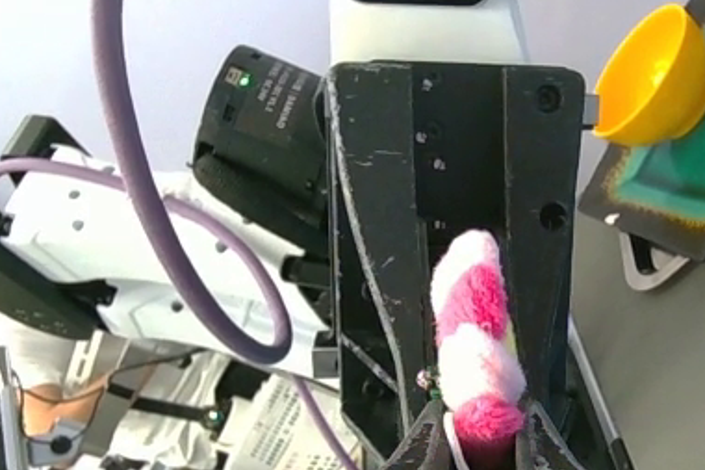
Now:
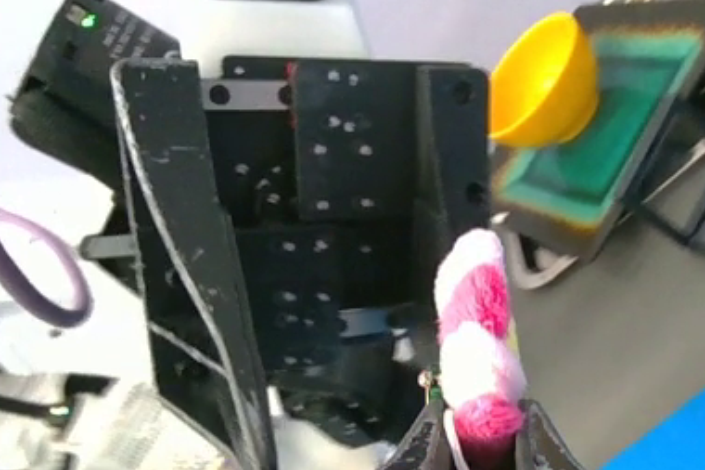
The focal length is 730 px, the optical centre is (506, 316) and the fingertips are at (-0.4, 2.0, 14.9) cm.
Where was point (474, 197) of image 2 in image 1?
[550, 216]
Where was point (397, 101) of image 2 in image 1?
[474, 108]
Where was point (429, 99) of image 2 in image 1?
[506, 106]
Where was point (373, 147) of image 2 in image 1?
[446, 161]
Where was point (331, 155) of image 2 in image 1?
[414, 168]
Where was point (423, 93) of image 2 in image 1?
[504, 99]
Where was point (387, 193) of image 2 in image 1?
[458, 212]
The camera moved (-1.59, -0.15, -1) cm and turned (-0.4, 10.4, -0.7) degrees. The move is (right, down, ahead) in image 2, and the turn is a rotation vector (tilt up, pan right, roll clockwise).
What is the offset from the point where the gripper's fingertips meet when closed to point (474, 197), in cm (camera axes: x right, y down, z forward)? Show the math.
In image 1: (550, 216)
Lens distortion: small
With the camera's turn undone = (550, 216) rotated by (0.4, -10.4, 0.7) degrees = (418, 210)
Disparity in x = 418 - 474 = -56 px
Pixels from centre = 418 - 506 = -88 px
Depth = (focal length * move right - pixels from centre * move ahead) / disparity = (730 * (-1.59) - (-88) * (-1)) / (-56) = (-1160.7 - 88) / (-56) = -1248.7 / (-56) = 22.3 cm
Right of the camera = (x - centre x) * depth / focal length = (474 - 506) * 22.3 / 730 = -1.0 cm
Down from the camera = (y - centre y) * depth / focal length = (197 - 316) * 22.3 / 730 = -3.6 cm
Offset = (right, down, depth) - fingertips = (-1.0, -3.6, 22.3) - (-0.4, 2.0, 14.9) = (-0.6, -5.6, 7.4) cm
Between the fingers? no
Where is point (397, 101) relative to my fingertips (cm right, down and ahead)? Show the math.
In image 1: (474, 108)
Lens distortion: small
With the camera's turn undone = (474, 108) rotated by (0.4, -10.4, 0.7) degrees = (341, 96)
Disparity in x = 341 - 397 = -56 px
Pixels from centre = 341 - 506 = -165 px
Depth = (focal length * move right - pixels from centre * move ahead) / disparity = (730 * (-1.59) - (-165) * (-1)) / (-56) = (-1160.7 - 165) / (-56) = -1325.7 / (-56) = 23.7 cm
Right of the camera = (x - centre x) * depth / focal length = (397 - 506) * 23.7 / 730 = -3.5 cm
Down from the camera = (y - centre y) * depth / focal length = (101 - 316) * 23.7 / 730 = -7.0 cm
Offset = (right, down, depth) - fingertips = (-3.5, -7.0, 23.7) - (-0.4, 2.0, 14.9) = (-3.1, -9.0, 8.8) cm
Between the fingers? no
